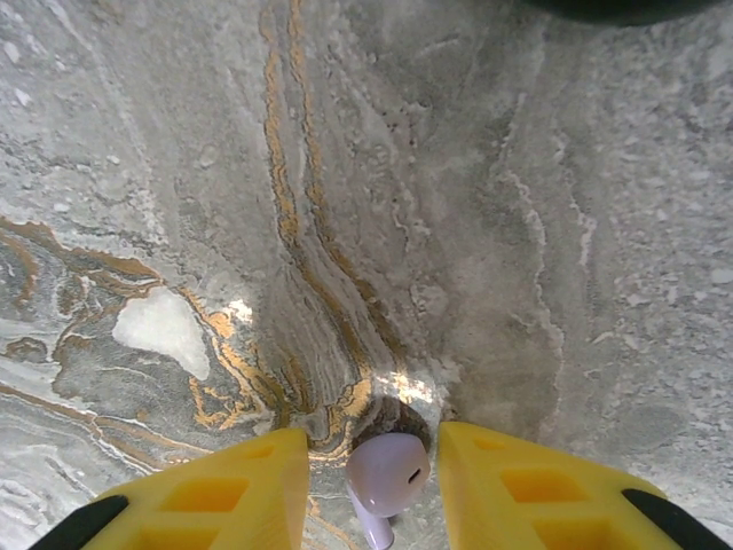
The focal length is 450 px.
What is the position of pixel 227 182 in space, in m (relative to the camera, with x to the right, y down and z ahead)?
(-0.024, -0.016, 0.077)

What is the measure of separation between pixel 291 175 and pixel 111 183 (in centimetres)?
3.4

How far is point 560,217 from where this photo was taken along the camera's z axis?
0.07 m

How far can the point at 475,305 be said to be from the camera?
81mm

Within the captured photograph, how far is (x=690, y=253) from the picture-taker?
0.07 metres

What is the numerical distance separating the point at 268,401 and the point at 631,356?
0.07 m

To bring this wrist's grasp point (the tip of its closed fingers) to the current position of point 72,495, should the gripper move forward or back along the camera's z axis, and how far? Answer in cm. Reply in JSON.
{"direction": "forward", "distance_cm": 2.0}

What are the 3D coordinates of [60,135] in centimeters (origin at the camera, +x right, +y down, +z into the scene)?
(-5.4, -2.4, 7.8)

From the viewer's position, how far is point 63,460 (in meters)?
0.11

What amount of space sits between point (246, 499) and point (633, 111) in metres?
0.08

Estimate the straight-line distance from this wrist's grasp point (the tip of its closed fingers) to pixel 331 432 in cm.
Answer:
0.9

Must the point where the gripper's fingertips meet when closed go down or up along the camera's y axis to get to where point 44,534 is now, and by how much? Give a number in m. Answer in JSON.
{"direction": "down", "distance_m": 0.035}

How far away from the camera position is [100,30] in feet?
0.23

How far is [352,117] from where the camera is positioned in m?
0.07

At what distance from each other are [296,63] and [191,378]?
0.216 feet

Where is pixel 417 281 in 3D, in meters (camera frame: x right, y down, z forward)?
(0.009, 0.001, 0.080)

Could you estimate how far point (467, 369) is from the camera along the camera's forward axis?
0.09m

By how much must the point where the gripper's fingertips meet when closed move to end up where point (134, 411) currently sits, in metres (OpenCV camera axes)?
(-0.054, -0.005, 0.007)

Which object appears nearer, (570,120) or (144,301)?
(570,120)

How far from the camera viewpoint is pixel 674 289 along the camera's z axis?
75mm

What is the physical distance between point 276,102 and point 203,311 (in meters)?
0.04

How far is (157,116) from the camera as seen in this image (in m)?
0.07

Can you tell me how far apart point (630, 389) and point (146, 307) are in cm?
9.5
